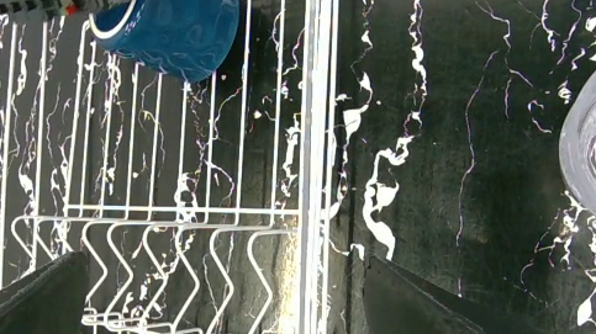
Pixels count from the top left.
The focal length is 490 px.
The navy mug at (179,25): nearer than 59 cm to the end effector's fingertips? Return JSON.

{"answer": true}

